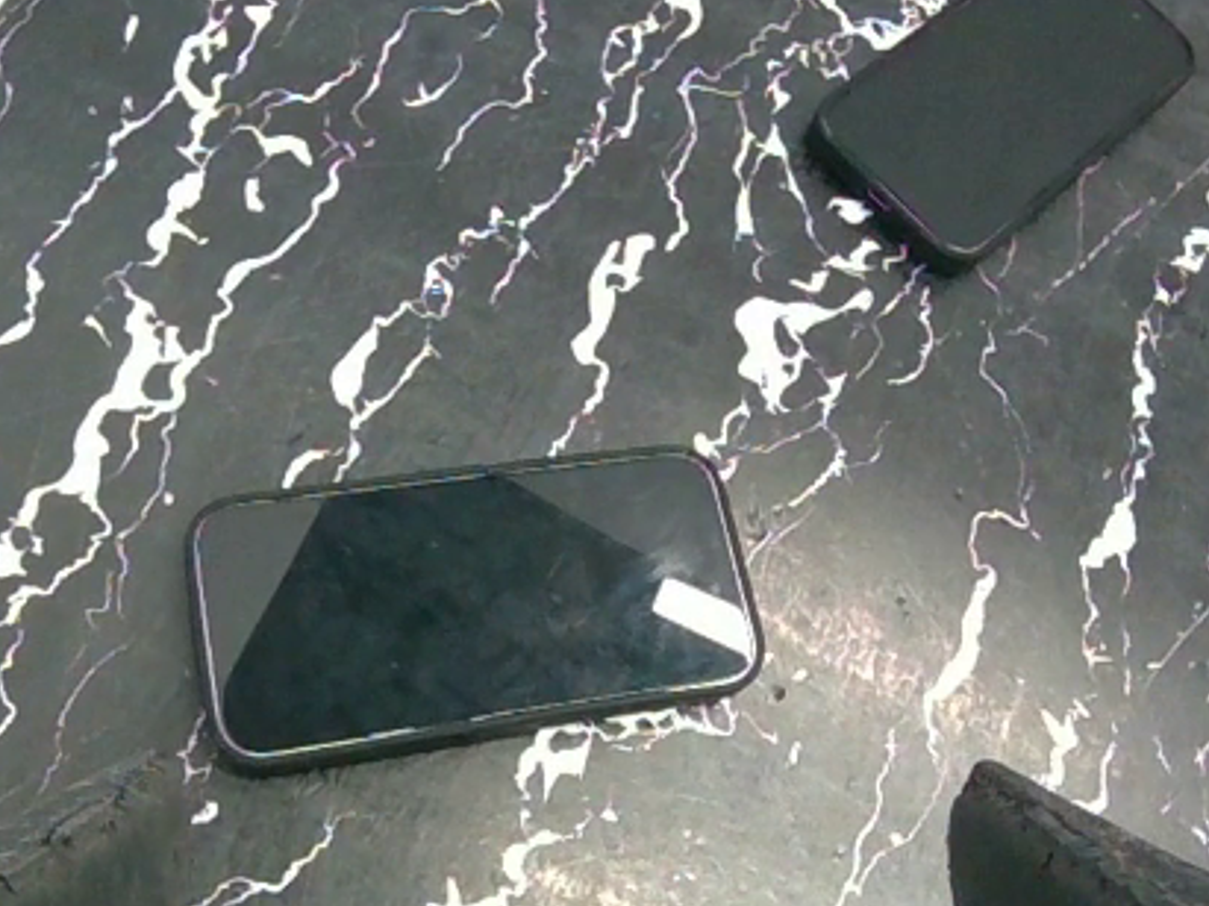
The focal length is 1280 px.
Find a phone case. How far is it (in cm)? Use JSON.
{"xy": [266, 763], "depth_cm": 32.2}
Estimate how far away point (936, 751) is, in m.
0.368
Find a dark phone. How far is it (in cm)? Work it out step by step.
Location: (483, 601)
Edges: (197, 643), (742, 565)
Size in the image = √((742 − 197)² + (643 − 565)²) = 551 px
True size ≈ 14.9 cm
Depth = focal length × true size ÷ size in the image = 1280 × 14.9 ÷ 551 = 34.6 cm
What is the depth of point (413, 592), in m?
0.342
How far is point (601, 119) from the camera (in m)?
0.413
